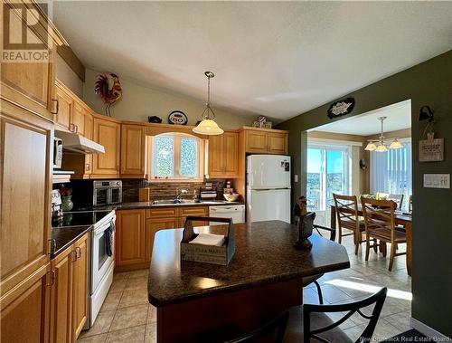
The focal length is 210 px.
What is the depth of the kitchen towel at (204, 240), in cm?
115.2
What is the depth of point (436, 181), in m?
1.756
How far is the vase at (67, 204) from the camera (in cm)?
241.3
